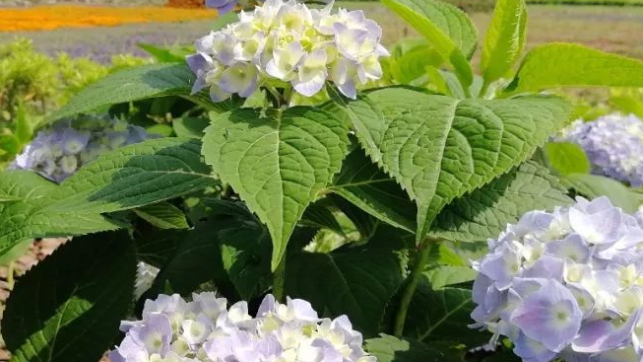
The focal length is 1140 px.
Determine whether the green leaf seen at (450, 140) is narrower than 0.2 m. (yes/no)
Yes.
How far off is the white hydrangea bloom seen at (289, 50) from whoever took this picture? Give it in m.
0.757
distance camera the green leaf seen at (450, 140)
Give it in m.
0.750
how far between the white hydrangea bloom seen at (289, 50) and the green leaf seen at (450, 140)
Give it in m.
0.121
